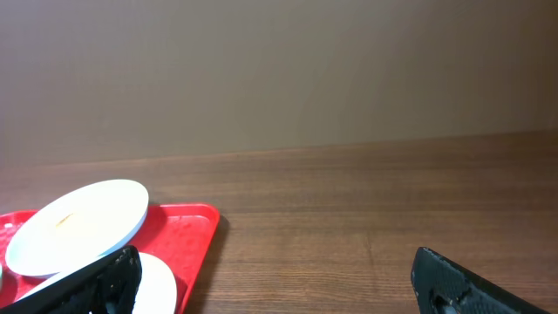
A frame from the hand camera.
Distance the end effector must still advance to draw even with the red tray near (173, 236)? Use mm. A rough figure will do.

~236 mm

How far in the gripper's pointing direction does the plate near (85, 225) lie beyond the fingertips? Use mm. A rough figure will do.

~270 mm

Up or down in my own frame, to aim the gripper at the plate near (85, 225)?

down

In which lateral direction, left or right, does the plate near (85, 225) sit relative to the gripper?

left

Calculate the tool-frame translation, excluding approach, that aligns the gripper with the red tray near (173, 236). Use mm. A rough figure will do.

145 mm left / 192 mm down

